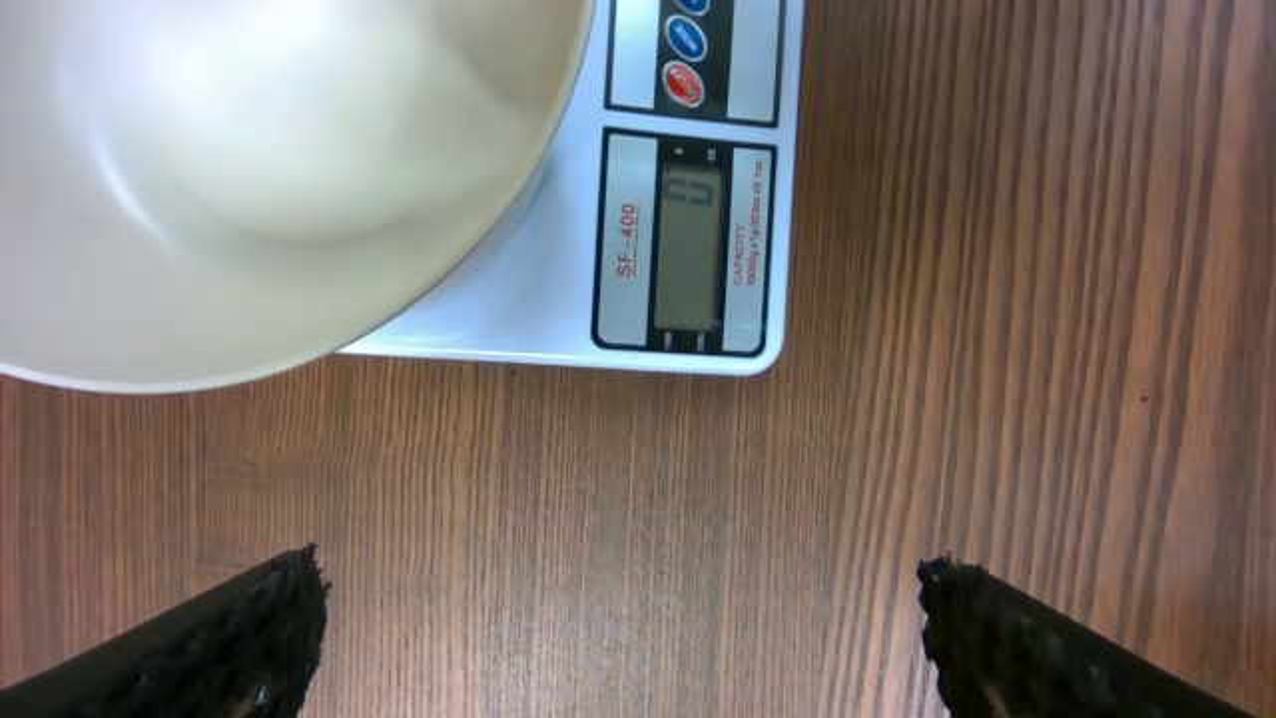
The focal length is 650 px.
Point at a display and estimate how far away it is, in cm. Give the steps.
Location: (688, 180)
Endpoints: (686, 330), (691, 166)
Size in pixels = √((691 − 686)² + (330 − 166)²) = 164 px
Real size ≈ 5.1 cm
Distance from the camera = focal length × real size / size in pixels = 650 × 5.1 / 164 = 20.2 cm
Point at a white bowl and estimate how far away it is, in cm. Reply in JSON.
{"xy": [272, 152], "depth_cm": 17.8}
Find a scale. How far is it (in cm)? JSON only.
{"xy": [627, 270], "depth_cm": 20.1}
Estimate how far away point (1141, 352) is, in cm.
22.7
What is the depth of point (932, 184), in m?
0.22
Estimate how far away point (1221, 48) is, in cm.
22.4
